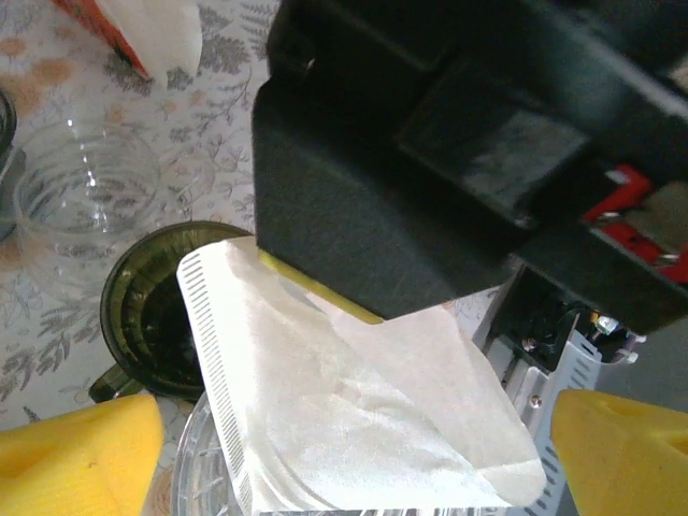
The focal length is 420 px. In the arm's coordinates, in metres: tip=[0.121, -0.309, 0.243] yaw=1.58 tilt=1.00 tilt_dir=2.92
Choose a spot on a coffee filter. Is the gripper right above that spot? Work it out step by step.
Coffee filter: pixel (356, 420)
Where the gripper would land: (313, 432)
Error right in the image ≈ 0.012 m
Error up in the image ≈ 0.003 m
Image right, in the arm's axes = (cos(yaw), sin(yaw)) = (cos(1.58), sin(1.58)) = (-0.009, 1.000)
Image up, in the arm's axes = (-sin(yaw), cos(yaw)) = (-1.000, -0.009)
Move = error right × image right + error up × image up = 0.012 × (-0.009, 1.000) + 0.003 × (-1.000, -0.009) = (-0.003, 0.012) m
Goal = tip + move = (0.121, -0.309) + (-0.003, 0.012) = (0.118, -0.297) m
Distance to move = √((-0.003)² + 0.012²) = 0.012 m
Lined up (within 0.02 m)? 0.012 < 0.02, so yes
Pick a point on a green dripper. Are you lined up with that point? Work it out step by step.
Green dripper: pixel (145, 312)
Where the gripper would land: (313, 432)
Error right in the image ≈ -0.072 m
Error up in the image ≈ 0.080 m
Image right, in the arm's axes = (cos(yaw), sin(yaw)) = (cos(1.58), sin(1.58)) = (-0.009, 1.000)
Image up, in the arm's axes = (-sin(yaw), cos(yaw)) = (-1.000, -0.009)
Move = error right × image right + error up × image up = -0.072 × (-0.009, 1.000) + 0.080 × (-1.000, -0.009) = (-0.079, -0.073) m
Goal = tip + move = (0.121, -0.309) + (-0.079, -0.073) = (0.042, -0.382) m
Distance to move = √((-0.079)² + (-0.073)²) = 0.108 m
Lined up (within 0.02 m)? 0.108 ≥ 0.02, so no
